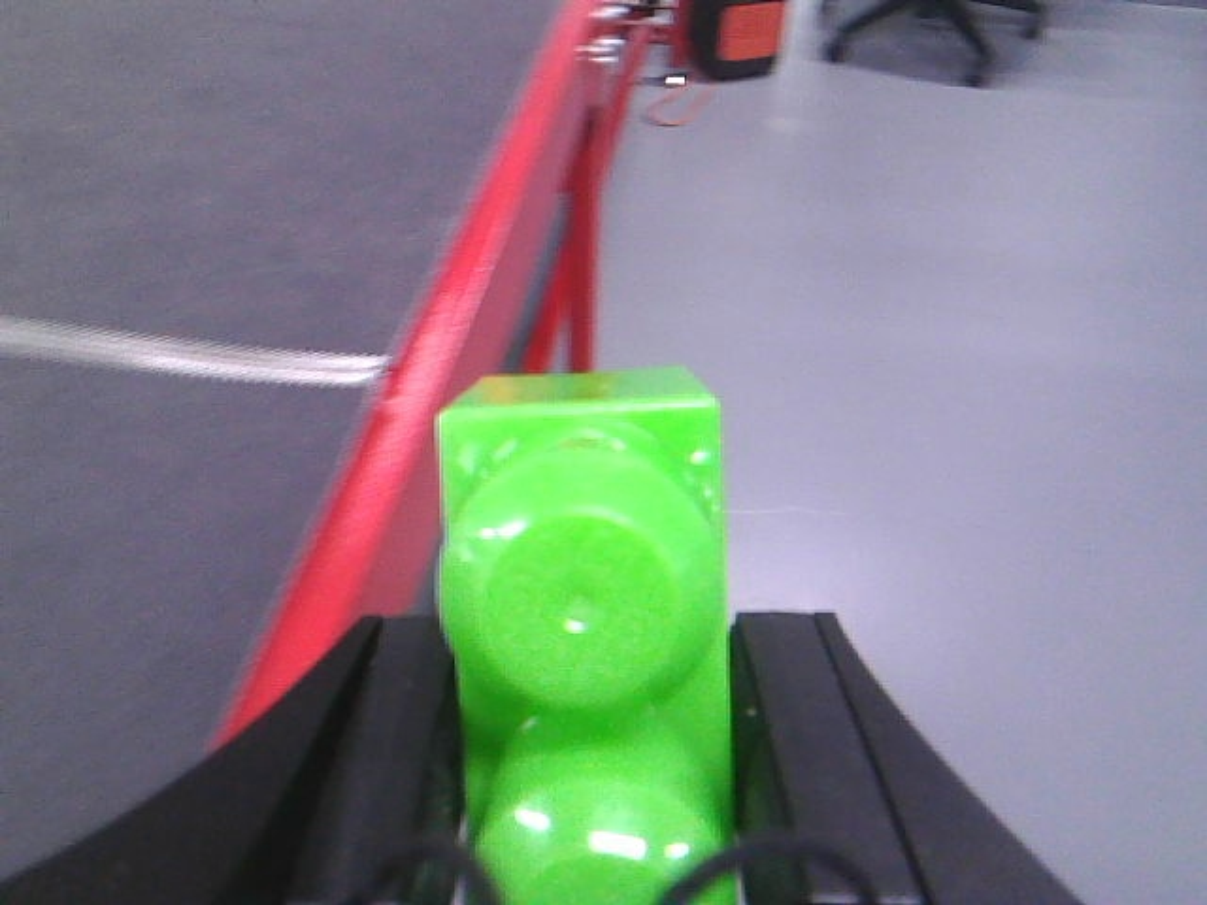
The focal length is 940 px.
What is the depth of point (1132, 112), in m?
2.35
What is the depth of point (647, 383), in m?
0.13
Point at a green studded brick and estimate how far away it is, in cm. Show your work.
Pixel: (581, 547)
Edge pixels: (447, 642), (726, 634)
Size in the image = √((726 − 447)² + (642 − 634)²) = 279 px
True size ≈ 3.1 cm
Distance from the camera = focal length × true size / size in the image = 940 × 3.1 / 279 = 10.4 cm
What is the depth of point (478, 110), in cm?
82.9
